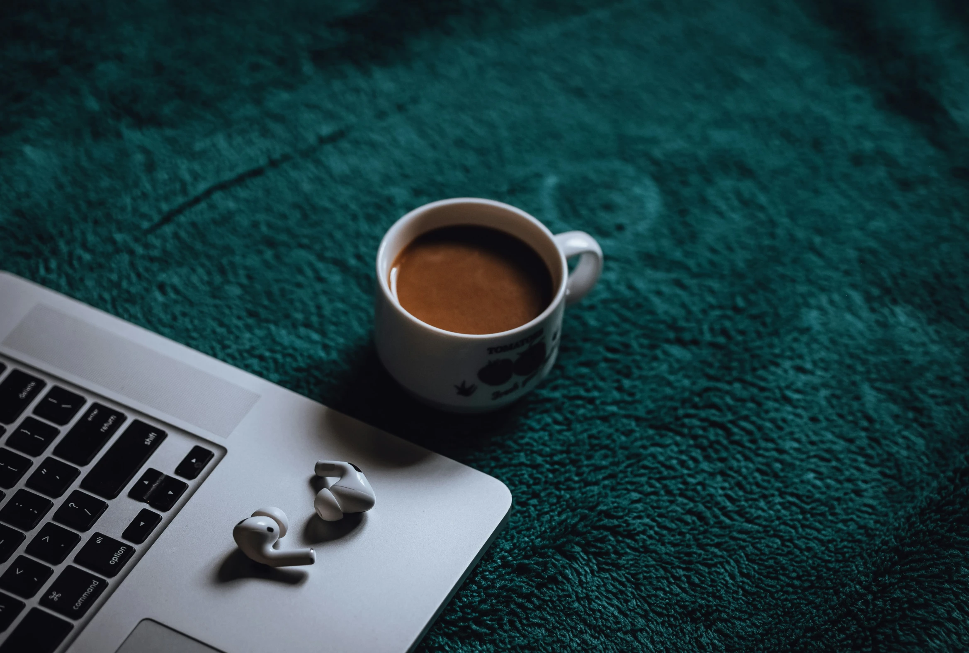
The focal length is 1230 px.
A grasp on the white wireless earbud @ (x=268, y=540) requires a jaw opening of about 0.021 m.
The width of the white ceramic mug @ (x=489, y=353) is 0.090 m.
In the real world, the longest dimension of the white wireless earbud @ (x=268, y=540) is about 0.031 m.
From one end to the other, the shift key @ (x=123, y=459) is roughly 0.035 m.
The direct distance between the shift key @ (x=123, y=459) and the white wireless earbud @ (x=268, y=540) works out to 0.071 m.
